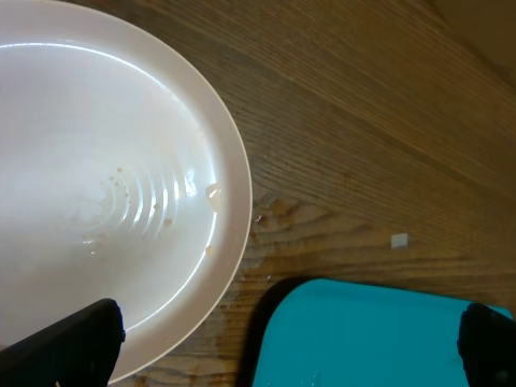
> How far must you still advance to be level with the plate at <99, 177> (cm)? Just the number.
10.7
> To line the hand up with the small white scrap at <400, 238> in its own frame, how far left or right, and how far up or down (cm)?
right by 11.1; down by 12.3
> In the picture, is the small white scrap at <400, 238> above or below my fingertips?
above
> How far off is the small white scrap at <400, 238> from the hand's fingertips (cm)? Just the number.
28.2
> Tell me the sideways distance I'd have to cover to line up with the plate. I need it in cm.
left by 10.6
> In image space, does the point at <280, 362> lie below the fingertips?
yes
